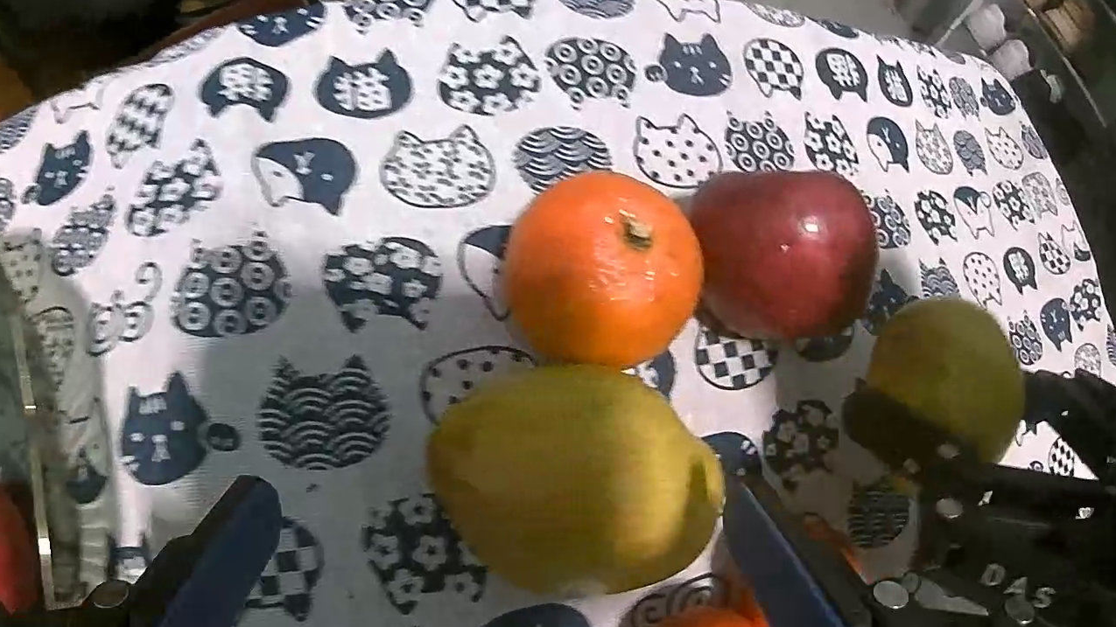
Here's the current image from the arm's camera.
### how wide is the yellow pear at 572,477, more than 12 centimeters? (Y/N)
N.

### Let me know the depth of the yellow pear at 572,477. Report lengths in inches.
I'd say 4.5 inches.

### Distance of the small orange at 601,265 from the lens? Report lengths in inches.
Estimated at 5.5 inches.

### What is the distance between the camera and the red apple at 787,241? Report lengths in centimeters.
That's 14.6 centimeters.

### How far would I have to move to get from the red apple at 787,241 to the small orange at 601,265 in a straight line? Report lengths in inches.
About 2.4 inches, straight-line.

